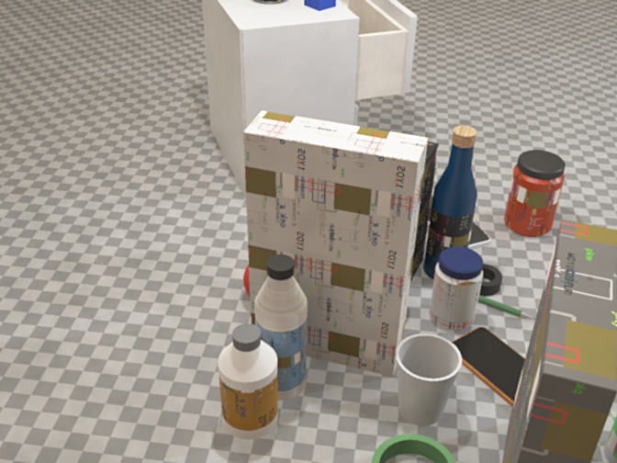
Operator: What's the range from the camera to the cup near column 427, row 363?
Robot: Approx. 0.868 m.
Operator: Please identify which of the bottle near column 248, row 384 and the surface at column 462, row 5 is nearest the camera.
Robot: The bottle near column 248, row 384.
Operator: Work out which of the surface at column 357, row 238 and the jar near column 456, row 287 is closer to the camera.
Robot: The surface at column 357, row 238.
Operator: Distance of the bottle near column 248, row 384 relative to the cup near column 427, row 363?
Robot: Approx. 0.222 m.
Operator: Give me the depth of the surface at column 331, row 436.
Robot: Approx. 0.838 m.
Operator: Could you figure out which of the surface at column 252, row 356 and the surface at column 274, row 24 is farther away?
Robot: The surface at column 274, row 24.
